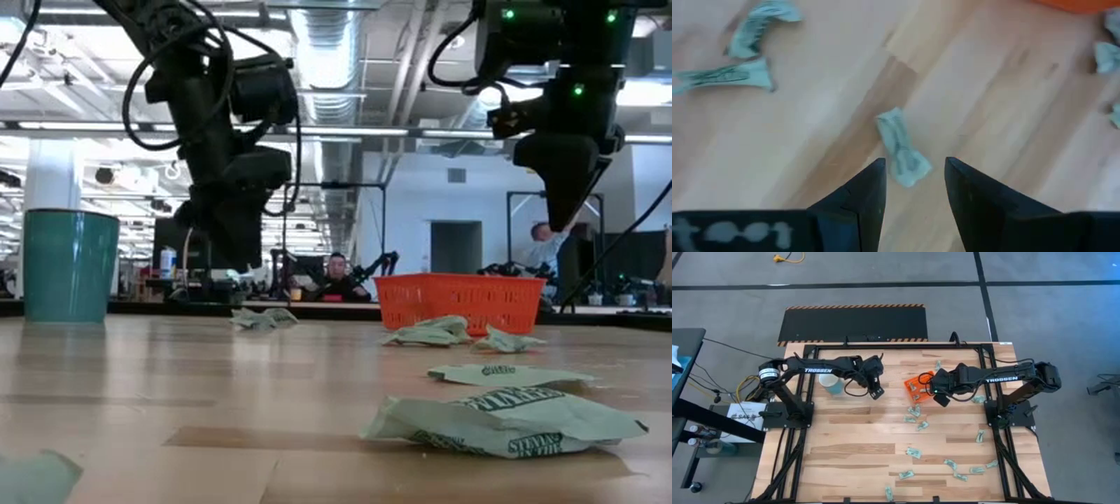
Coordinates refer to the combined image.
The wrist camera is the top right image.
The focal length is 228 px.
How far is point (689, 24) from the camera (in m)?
0.15
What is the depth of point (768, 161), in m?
0.16
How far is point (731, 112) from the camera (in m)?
0.15
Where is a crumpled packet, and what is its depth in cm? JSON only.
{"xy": [902, 147], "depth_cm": 16.6}
